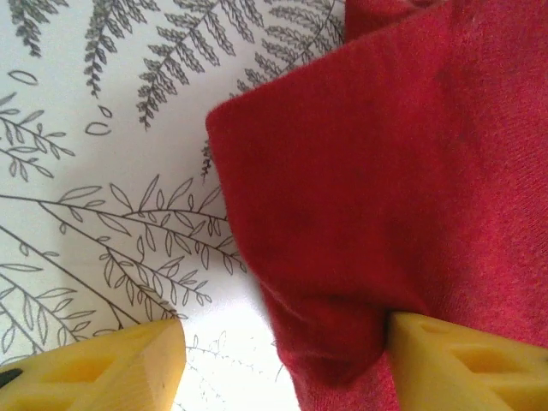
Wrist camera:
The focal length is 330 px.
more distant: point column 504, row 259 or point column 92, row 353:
Point column 504, row 259
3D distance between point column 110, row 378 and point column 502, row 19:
13.2 cm
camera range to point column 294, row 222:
8.8 cm
